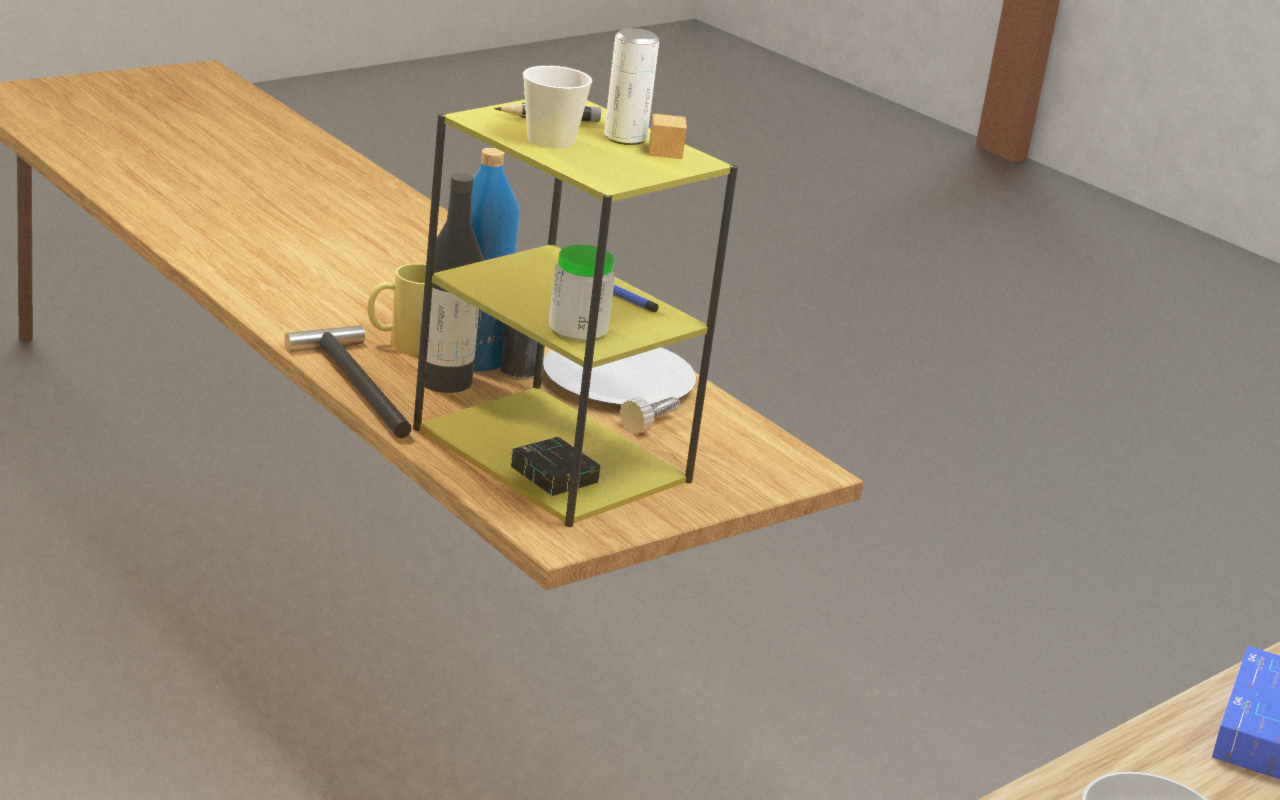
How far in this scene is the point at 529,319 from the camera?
268.5 cm

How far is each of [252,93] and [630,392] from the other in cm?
130.3

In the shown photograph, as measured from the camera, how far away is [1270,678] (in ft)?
7.205

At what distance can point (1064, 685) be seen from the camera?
11.960 ft

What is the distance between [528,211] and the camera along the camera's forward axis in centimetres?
530.2

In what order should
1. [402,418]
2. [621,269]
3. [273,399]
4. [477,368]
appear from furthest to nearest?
1. [621,269]
2. [273,399]
3. [477,368]
4. [402,418]

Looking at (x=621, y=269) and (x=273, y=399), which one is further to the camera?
(x=621, y=269)

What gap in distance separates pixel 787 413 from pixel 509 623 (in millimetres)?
1048

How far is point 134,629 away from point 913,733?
125.5 cm

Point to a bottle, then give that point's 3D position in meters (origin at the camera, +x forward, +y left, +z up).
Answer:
(447, 308), at (2.922, 0.259, 0.123)

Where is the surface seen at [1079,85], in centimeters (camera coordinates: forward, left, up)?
(593.3, -120.0, 85.9)

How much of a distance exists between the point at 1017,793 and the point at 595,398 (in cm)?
109.2

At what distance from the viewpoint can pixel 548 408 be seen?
2952 millimetres

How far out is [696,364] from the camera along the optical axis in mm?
4621

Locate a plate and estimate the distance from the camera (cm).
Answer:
(627, 376), 308.2 cm

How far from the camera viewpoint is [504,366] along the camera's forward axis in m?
3.039

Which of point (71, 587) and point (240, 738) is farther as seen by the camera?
point (71, 587)

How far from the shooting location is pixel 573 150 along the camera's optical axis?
262.1cm

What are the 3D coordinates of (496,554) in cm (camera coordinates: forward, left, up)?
(381.4, 25.2, -27.1)
